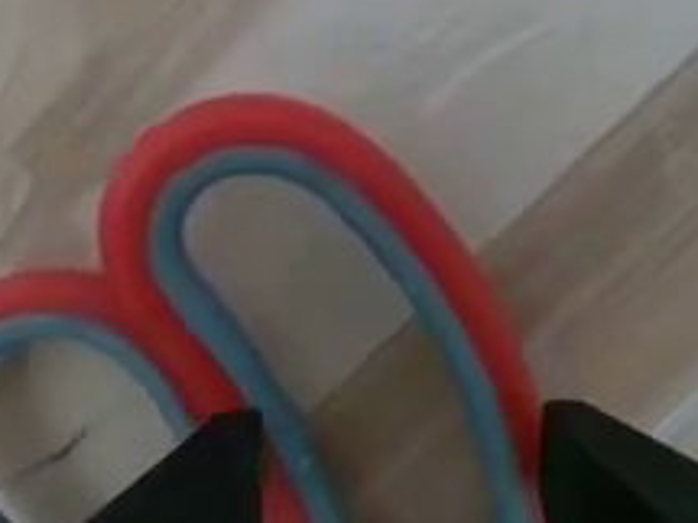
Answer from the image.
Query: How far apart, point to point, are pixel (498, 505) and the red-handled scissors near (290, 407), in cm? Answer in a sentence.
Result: The distance from pixel (498, 505) to the red-handled scissors near (290, 407) is 2.7 centimetres.
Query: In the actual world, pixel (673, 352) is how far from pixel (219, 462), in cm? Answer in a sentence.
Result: As the crow flies, pixel (673, 352) to pixel (219, 462) is 6.0 centimetres.
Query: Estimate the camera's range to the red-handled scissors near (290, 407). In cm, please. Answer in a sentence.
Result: The z-distance from the camera to the red-handled scissors near (290, 407) is 12.5 centimetres.
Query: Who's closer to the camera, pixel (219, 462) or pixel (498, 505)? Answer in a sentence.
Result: Comparing pixel (219, 462) with pixel (498, 505), the nearer to the camera is pixel (219, 462).
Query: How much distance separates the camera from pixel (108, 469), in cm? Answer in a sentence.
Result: The depth of pixel (108, 469) is 13.1 centimetres.
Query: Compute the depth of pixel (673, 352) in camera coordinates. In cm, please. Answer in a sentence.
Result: From the viewpoint of this photo, pixel (673, 352) is 12.4 centimetres away.
